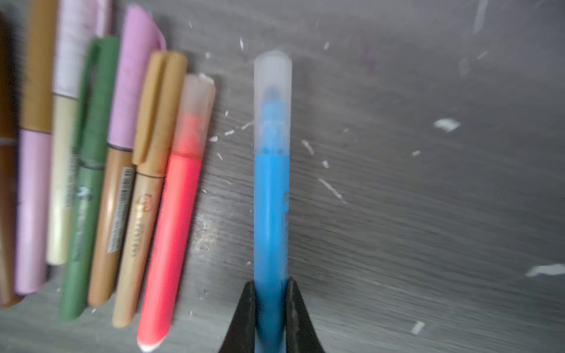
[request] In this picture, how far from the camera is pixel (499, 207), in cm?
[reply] Approx. 11.5 centimetres
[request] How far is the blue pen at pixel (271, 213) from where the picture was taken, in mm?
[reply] Approx. 78 millimetres
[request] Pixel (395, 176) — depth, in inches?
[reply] Approx. 4.4 inches
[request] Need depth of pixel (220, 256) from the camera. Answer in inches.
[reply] Approx. 4.4 inches
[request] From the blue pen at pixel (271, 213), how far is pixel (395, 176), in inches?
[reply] Approx. 3.1 inches
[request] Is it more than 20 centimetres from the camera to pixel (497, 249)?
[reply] No
